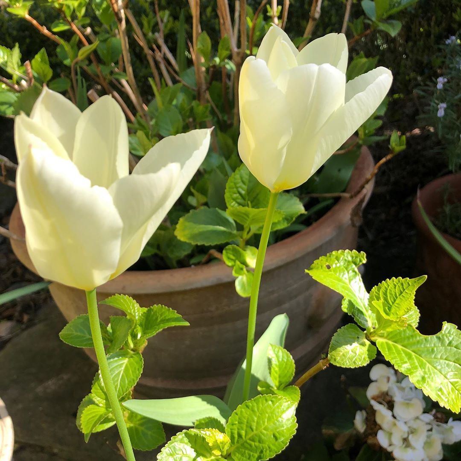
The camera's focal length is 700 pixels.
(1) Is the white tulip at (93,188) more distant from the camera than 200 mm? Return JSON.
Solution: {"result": true}
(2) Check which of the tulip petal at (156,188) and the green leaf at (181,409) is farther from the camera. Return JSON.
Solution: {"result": "green leaf"}
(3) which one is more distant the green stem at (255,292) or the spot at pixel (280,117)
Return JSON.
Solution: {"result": "green stem at (255,292)"}
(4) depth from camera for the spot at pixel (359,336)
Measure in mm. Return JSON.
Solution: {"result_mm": 372}
